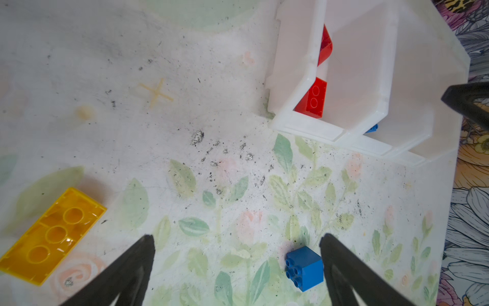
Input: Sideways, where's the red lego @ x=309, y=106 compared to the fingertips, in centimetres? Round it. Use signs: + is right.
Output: 9
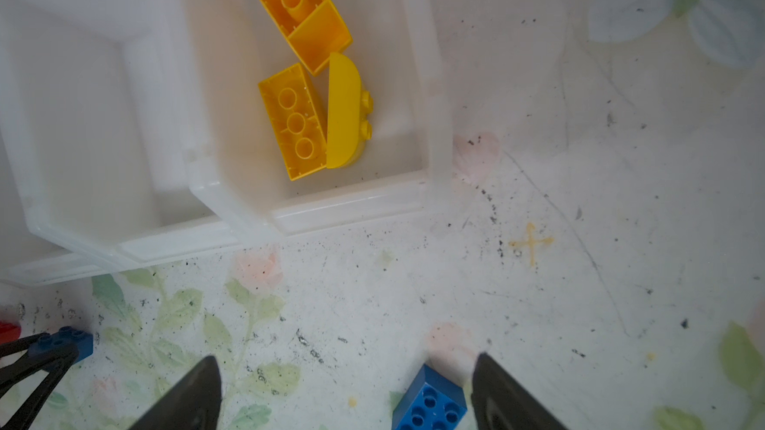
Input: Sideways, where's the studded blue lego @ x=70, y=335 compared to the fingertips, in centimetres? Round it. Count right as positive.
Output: -27
